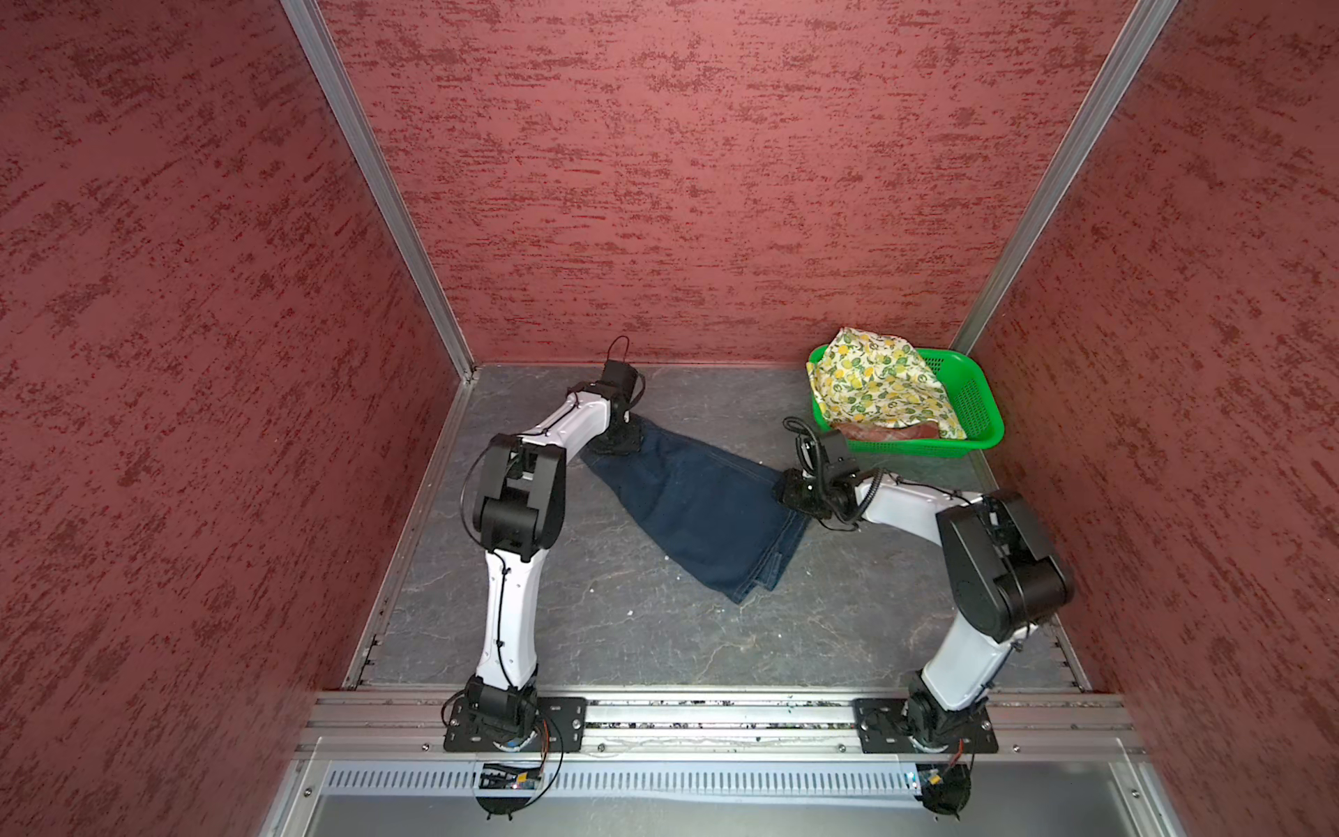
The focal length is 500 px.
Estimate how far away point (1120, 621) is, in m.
0.786
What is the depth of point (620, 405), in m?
0.819
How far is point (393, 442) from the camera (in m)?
0.972
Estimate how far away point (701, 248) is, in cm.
101.7
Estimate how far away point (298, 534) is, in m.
0.732
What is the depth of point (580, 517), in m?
0.987
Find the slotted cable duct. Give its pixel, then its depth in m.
(340, 780), 0.712 m
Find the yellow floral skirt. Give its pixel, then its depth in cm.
(866, 379), 114.8 cm
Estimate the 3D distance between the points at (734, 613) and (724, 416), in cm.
44.1
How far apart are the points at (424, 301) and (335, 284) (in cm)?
27.9
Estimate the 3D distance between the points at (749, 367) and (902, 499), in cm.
68.5
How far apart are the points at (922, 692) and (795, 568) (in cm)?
28.4
